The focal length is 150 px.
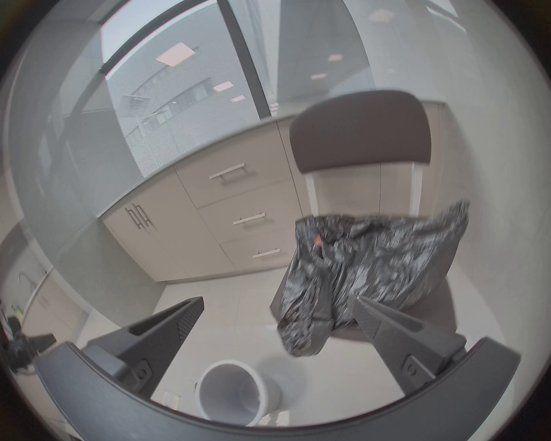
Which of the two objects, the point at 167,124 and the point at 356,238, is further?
the point at 167,124

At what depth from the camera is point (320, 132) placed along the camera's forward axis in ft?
1.209

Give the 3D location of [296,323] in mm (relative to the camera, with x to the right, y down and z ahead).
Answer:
(35, 172, 222)

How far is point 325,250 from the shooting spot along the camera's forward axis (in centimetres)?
34.8

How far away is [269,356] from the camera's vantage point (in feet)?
1.702

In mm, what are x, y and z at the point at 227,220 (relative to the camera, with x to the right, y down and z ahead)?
(-223, 0, 679)

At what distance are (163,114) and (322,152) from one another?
3.933 feet

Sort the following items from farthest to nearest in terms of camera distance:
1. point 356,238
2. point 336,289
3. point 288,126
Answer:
point 288,126
point 356,238
point 336,289

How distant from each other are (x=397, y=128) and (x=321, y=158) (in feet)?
0.720

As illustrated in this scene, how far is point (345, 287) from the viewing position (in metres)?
0.259

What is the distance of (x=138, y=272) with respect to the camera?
856 millimetres

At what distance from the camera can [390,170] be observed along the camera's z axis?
1.789 feet

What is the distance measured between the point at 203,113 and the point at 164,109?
1.133 ft

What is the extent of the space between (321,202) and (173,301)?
4.013 feet

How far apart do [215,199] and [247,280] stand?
57.3cm

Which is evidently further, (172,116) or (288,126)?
(172,116)

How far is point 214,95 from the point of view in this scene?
0.772 metres

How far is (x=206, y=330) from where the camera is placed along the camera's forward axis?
0.689 metres

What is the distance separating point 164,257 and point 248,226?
2.095 ft

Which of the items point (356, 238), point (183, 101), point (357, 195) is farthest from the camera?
point (183, 101)

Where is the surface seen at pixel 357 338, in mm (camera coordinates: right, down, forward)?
(141, 200, 197)

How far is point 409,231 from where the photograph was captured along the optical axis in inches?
8.67

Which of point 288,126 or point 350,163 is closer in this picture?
point 350,163
